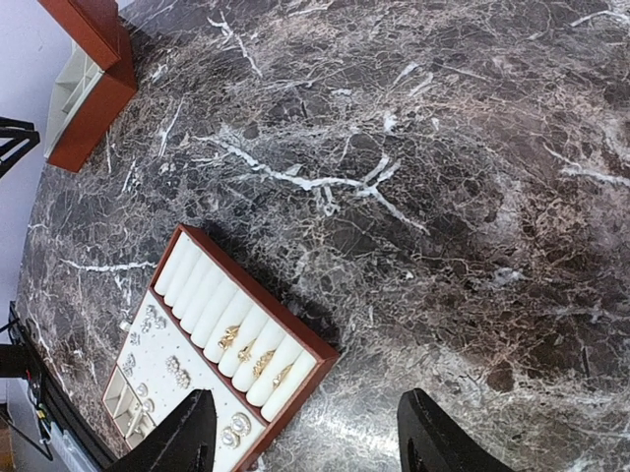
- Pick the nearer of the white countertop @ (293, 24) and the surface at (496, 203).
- Can't see any white countertop
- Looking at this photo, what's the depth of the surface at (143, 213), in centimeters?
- About 31.7 cm
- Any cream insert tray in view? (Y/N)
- Y
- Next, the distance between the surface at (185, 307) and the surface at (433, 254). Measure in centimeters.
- About 17.4 cm
